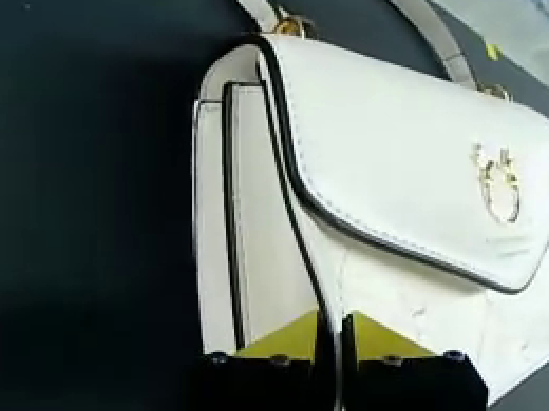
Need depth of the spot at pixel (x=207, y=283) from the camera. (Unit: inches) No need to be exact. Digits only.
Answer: 5
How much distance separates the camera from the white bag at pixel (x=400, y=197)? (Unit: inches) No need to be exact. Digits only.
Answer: 5
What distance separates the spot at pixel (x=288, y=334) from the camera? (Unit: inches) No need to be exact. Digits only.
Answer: 4
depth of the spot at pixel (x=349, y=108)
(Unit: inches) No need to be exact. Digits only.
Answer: 5
